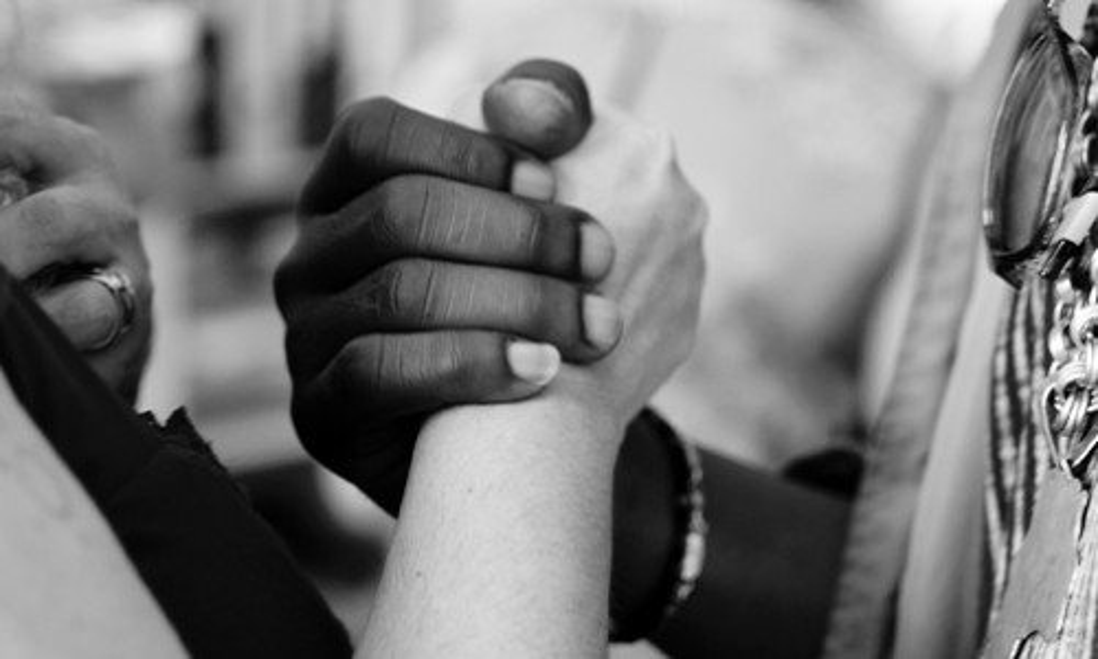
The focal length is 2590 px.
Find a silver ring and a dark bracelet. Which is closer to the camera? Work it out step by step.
Silver ring: pixel (119, 297), depth ≈ 71.0 cm
Dark bracelet: pixel (686, 539), depth ≈ 80.2 cm
Depths: 71.0 < 80.2
Closer: silver ring
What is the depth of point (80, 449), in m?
0.595
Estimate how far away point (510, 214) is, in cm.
69.5
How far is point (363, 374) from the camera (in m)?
0.687
